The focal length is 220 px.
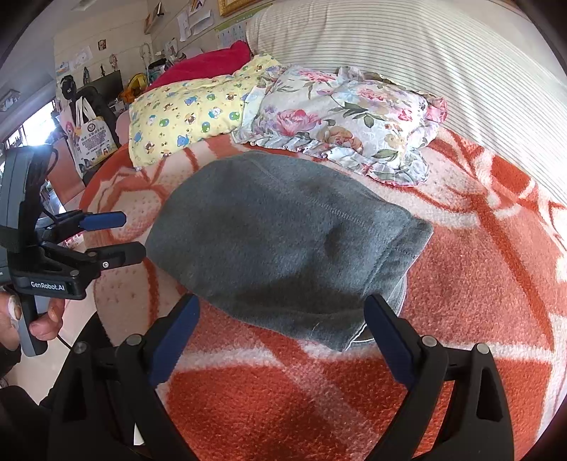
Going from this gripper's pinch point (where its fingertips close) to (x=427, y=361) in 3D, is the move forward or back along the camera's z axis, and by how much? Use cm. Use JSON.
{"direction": "back", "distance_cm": 7.3}

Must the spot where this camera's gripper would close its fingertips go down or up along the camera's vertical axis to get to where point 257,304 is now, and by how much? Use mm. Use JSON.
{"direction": "down", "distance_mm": 27}

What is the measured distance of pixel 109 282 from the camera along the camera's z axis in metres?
0.27

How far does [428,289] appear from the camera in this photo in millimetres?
203

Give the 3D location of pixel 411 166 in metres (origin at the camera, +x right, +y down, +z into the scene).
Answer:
(0.245, -0.128, 0.344)

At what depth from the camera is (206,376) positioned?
0.585ft

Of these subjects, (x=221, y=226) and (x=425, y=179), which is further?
(x=425, y=179)

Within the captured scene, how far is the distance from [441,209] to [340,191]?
0.673 ft

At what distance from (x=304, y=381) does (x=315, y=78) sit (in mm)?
586

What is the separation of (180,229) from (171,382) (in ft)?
0.60

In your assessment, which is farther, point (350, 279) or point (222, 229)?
point (222, 229)

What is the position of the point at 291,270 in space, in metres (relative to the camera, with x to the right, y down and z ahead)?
(0.009, 0.032, 0.195)

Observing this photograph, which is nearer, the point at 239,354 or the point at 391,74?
the point at 239,354

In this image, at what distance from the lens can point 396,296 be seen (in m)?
0.18

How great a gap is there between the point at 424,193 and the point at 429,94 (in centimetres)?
26.1

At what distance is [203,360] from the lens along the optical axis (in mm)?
191

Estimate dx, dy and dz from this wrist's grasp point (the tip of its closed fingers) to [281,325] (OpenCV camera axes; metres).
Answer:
(-0.001, 0.032, 0.027)

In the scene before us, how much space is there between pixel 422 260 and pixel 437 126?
1.115 feet

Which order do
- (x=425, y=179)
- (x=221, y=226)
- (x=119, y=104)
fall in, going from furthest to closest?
1. (x=119, y=104)
2. (x=425, y=179)
3. (x=221, y=226)

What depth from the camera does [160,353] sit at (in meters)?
0.07

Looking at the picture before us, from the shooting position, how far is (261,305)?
191 mm

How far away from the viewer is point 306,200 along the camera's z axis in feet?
0.74

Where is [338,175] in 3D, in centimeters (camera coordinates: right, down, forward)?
(6.8, -7.0, 24.8)

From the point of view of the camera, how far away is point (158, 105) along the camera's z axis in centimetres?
44.9

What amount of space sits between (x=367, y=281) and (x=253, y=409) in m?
0.16

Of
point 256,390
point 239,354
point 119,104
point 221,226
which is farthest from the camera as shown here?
point 119,104

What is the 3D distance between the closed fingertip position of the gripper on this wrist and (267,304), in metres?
0.07
